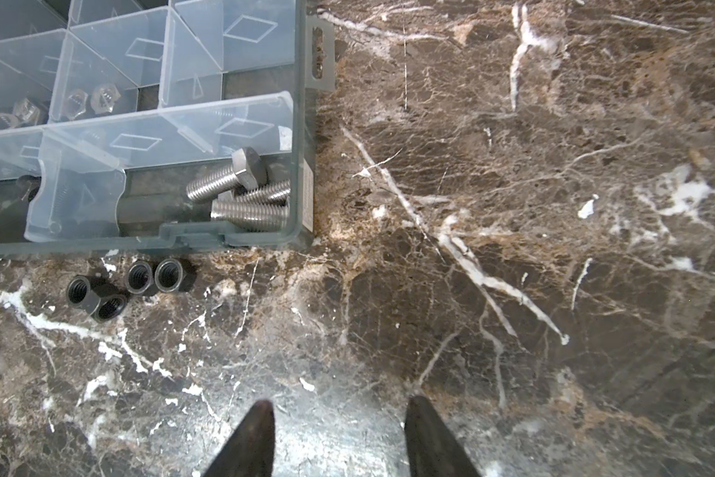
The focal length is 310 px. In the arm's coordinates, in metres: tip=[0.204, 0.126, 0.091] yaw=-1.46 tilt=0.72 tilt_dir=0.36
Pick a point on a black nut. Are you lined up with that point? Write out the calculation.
Black nut: at (174, 273)
Where the gripper would land if lowered vertically: (369, 368)
Gap right in the image: about -0.128 m
Gap up in the image: about 0.053 m
Image right, in the arm's axes = (cos(yaw), sin(yaw)) = (cos(-1.46), sin(-1.46)) = (0.111, -0.994)
Image up, in the arm's axes = (-sin(yaw), cos(yaw)) = (0.994, 0.111)
Move = gap right * image right + gap up * image up = -0.128 * (0.111, -0.994) + 0.053 * (0.994, 0.111) = (0.038, 0.133) m
Target = tip + move = (0.204, 0.126) + (0.038, 0.133) = (0.242, 0.259) m
Length of the move = sqrt(0.038^2 + 0.133^2) = 0.138 m
Lined up (within 0.02 m)? 0.138 >= 0.02, so no
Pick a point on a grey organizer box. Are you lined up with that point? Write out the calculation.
Grey organizer box: at (83, 64)
Where the gripper would land if lowered vertically: (369, 368)
Gap right in the image: about -0.172 m
Gap up in the image: about 0.173 m
Image right, in the arm's axes = (cos(yaw), sin(yaw)) = (cos(-1.46), sin(-1.46)) = (0.111, -0.994)
Image up, in the arm's axes = (-sin(yaw), cos(yaw)) = (0.994, 0.111)
Move = gap right * image right + gap up * image up = -0.172 * (0.111, -0.994) + 0.173 * (0.994, 0.111) = (0.153, 0.190) m
Target = tip + move = (0.204, 0.126) + (0.153, 0.190) = (0.357, 0.316) m
Length of the move = sqrt(0.153^2 + 0.190^2) = 0.244 m
Lined up (within 0.02 m)? 0.244 >= 0.02, so no
